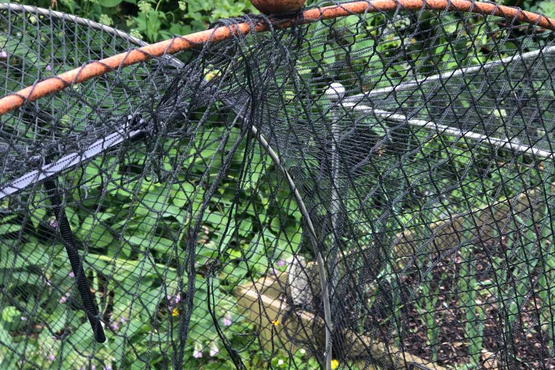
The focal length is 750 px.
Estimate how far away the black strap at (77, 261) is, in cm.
180.3
